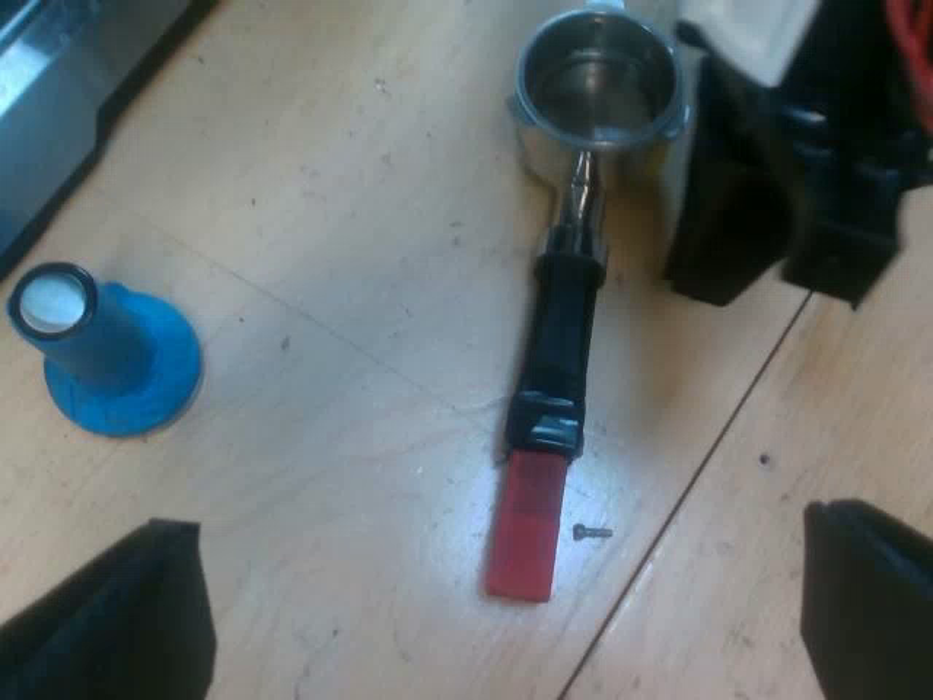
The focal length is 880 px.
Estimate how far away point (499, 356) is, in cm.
32.3
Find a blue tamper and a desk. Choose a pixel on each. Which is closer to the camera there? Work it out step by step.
Blue tamper: at (114, 358), depth: about 27.0 cm
Desk: at (336, 248), depth: about 33.0 cm
Depths: 27.0 < 33.0
Closer to the camera: blue tamper
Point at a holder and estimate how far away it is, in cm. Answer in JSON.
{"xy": [563, 314], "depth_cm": 30.7}
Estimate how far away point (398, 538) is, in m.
0.30
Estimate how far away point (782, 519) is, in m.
0.31
